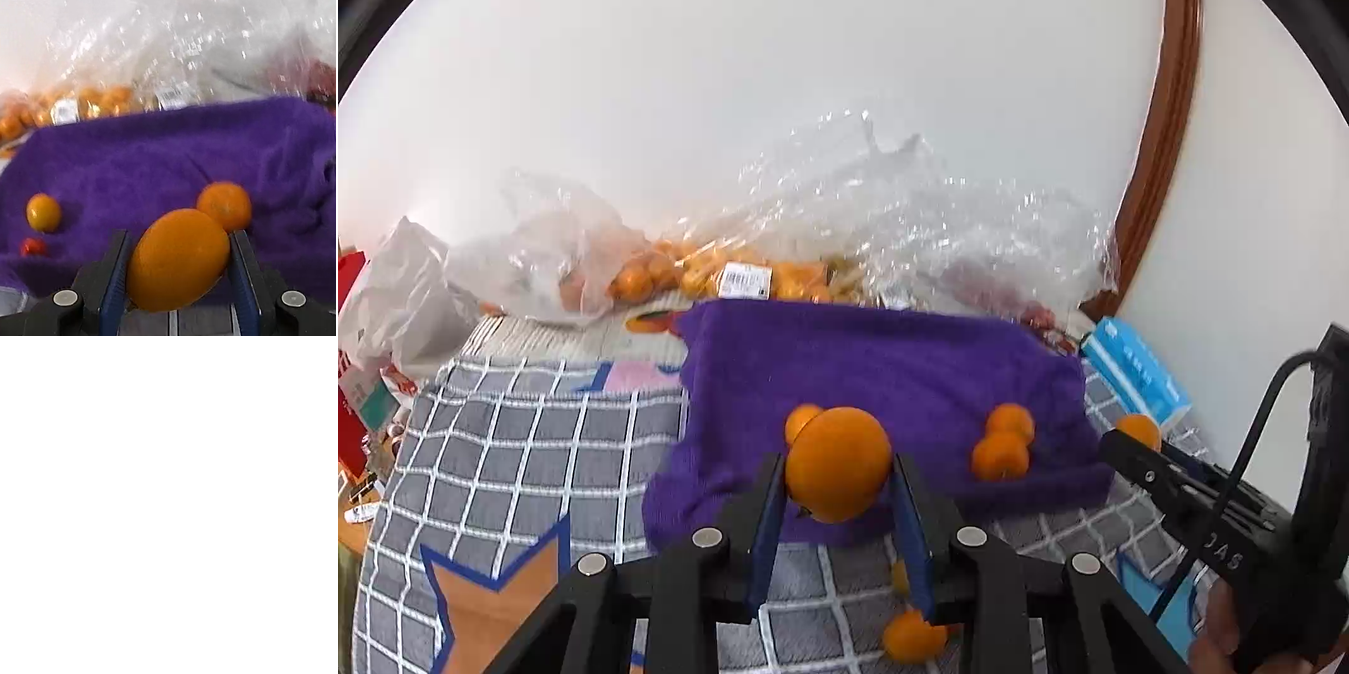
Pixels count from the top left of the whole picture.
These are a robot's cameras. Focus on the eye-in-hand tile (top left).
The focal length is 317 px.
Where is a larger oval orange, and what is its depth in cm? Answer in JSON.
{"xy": [179, 269], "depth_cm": 9.7}
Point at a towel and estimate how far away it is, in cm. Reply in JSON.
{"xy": [174, 149], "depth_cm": 34.2}
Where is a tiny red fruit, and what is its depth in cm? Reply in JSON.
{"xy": [33, 246], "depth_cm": 23.6}
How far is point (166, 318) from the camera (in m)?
0.20
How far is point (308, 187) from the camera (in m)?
0.23
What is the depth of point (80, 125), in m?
0.37
